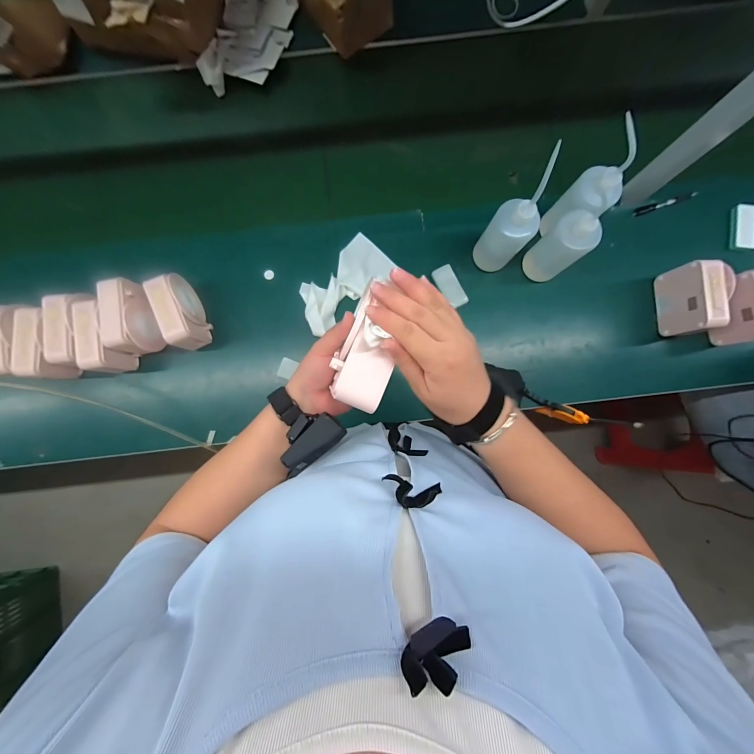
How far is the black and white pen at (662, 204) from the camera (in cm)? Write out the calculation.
Edges: (631, 214), (698, 192)
Physical span across the view: about 14.9 cm
Span in pixels = sqrt((698 - 631)^2 + (214 - 192)^2) = 71 px
Focal length: about 320 px
Distance = focal length * physical span / span in pixels = 320 * 14.9 / 71 = 67.2 cm
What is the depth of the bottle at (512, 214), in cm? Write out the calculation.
Edges: (559, 149), (473, 250)
Physical span across the view: about 23.8 cm
Span in pixels = sqrt((559 - 473)^2 + (250 - 149)^2) = 133 px
Distance = focal length * physical span / span in pixels = 320 * 23.8 / 133 = 57.3 cm
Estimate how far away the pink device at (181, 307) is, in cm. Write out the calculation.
Edges: (164, 274), (195, 350)
Physical span across the view: about 16.0 cm
Span in pixels = sqrt((195 - 164)^2 + (350 - 274)^2) = 82 px
Distance = focal length * physical span / span in pixels = 320 * 16.0 / 82 = 62.4 cm
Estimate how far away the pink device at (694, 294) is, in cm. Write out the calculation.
Edges: (653, 284), (735, 284)
Physical span across the view: about 16.4 cm
Span in pixels = 735 - 653 = 82 px
Distance = focal length * physical span / span in pixels = 320 * 16.4 / 82 = 64.0 cm
